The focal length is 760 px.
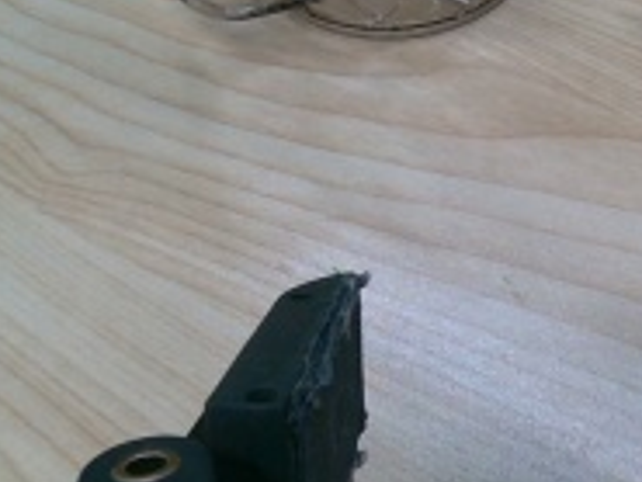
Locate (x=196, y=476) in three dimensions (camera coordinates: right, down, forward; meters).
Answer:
(-0.011, 0.021, 0.068)

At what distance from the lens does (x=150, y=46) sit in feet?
0.685

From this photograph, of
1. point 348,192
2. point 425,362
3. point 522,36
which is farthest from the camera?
point 522,36

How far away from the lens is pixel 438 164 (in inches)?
6.54

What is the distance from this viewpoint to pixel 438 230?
15.5 cm

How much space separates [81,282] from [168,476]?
4.06 inches

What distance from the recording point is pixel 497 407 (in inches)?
5.07

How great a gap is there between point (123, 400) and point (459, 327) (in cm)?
6.3

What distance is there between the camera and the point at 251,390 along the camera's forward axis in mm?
75

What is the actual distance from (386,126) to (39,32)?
10.2cm

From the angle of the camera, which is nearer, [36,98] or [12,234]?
[12,234]

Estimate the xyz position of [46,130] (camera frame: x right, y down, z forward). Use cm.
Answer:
(-6.2, -2.5, 19.5)

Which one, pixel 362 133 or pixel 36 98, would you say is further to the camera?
pixel 36 98

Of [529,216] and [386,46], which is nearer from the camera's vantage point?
[529,216]

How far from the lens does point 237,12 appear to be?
0.654 ft

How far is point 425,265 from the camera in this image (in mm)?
151

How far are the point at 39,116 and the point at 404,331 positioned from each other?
0.109 m

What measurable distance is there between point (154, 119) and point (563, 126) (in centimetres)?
9.6

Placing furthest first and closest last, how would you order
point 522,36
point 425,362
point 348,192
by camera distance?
1. point 522,36
2. point 348,192
3. point 425,362

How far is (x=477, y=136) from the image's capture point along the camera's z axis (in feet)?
0.554

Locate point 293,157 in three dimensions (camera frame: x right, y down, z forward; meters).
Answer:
(-0.005, -0.018, 0.175)

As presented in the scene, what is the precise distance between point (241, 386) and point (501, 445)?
6.5 cm

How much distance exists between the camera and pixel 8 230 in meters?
0.178
